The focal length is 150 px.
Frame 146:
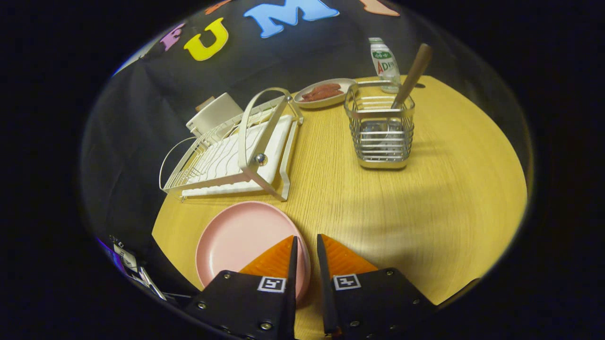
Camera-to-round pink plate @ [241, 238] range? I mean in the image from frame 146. about 194 millimetres
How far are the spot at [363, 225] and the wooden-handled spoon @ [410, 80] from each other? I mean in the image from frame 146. about 179 millimetres
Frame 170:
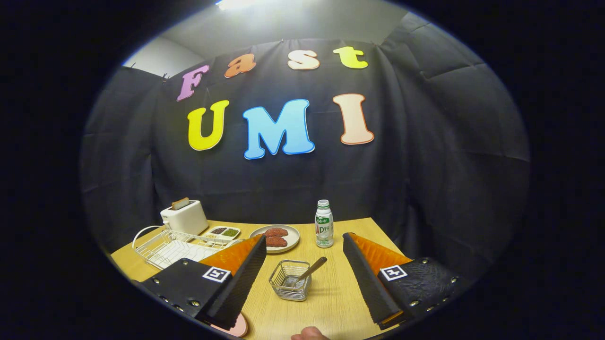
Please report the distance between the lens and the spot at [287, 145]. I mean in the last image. about 696 millimetres
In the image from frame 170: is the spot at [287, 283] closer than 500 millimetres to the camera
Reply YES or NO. YES
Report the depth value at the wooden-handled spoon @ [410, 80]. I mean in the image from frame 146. about 93 millimetres
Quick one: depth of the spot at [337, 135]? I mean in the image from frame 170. about 682 millimetres
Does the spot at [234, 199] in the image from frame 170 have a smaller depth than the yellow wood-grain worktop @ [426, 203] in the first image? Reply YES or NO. NO
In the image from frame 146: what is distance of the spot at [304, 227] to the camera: about 176 millimetres
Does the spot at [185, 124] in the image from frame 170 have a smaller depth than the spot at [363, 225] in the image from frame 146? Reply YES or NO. NO
